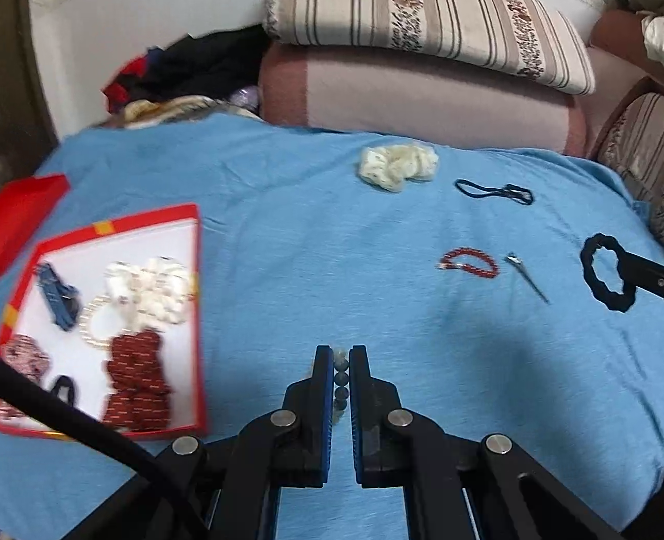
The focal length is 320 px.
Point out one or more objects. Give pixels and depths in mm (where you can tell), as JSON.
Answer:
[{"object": "pale bead bracelet", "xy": [341, 378]}, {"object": "blue bed", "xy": [345, 238], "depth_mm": 355}, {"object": "red box", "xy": [102, 325], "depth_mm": 249}]

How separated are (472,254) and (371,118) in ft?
1.235

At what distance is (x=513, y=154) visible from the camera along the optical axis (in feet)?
1.894

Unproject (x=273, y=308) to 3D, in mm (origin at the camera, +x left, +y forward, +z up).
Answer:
(54, 288, -36)

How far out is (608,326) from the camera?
0.278m

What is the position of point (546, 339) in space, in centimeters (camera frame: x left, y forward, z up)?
(-22.3, 27.0, -7.3)

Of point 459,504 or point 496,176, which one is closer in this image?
point 459,504

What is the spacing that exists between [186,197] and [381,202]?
0.872 ft

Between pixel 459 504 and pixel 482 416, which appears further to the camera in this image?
pixel 482 416

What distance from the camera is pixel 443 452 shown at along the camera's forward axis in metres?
0.062

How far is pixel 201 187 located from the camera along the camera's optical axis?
0.412m

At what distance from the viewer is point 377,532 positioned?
0.526 ft

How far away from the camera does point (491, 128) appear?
0.574 m

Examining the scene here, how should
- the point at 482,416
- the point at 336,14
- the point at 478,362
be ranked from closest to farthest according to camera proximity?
the point at 482,416 < the point at 478,362 < the point at 336,14

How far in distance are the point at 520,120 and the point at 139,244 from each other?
2.458 ft

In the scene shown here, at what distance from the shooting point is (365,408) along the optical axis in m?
0.079

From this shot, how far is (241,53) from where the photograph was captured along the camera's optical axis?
589 mm

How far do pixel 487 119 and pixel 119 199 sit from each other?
2.299 feet
